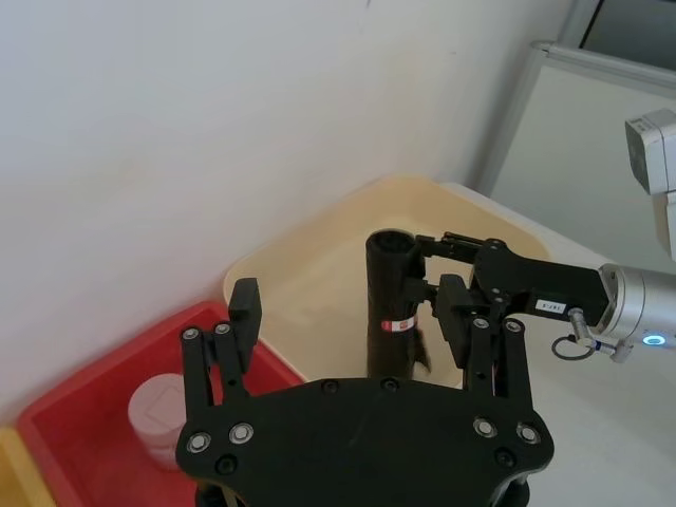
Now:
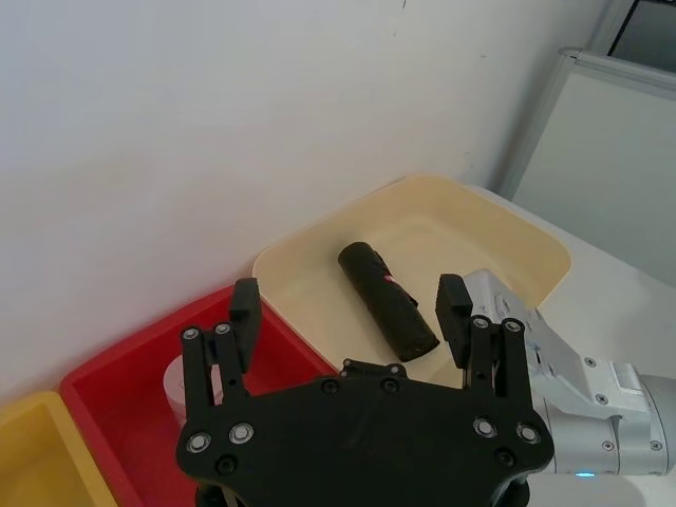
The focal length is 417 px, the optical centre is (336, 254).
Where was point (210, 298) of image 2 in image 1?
[179, 316]
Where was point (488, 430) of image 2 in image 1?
on the gripper
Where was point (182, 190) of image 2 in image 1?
[139, 208]
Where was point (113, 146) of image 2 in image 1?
[57, 167]
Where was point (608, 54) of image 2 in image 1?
[580, 46]
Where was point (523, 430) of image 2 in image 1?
on the gripper
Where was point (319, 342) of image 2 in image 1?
[297, 354]
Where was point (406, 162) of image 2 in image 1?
[380, 164]
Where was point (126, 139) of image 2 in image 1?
[71, 160]
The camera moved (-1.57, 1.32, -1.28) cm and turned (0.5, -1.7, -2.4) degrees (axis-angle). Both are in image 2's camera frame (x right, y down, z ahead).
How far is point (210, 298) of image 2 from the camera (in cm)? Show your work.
In image 1: (179, 316)
Lens distortion: small
Corrected for the turn = (179, 316) rotated by (-0.5, 1.7, 2.4) degrees = (190, 313)
Shift in x = 190 - 210 = -20 px
Pixels from centre = 190 - 336 = -146 px
Depth = (focal length × move right - pixels from centre × move ahead) / shift = (417 × (-1.57) - (-146) × (-1.28)) / (-20) = (-654.69 - 186.88) / (-20) = -841.57 / (-20) = 42.1 cm
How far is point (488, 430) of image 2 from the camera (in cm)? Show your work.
In image 1: it moves with the camera, so can't triangulate
Depth ≈ 10.3 cm
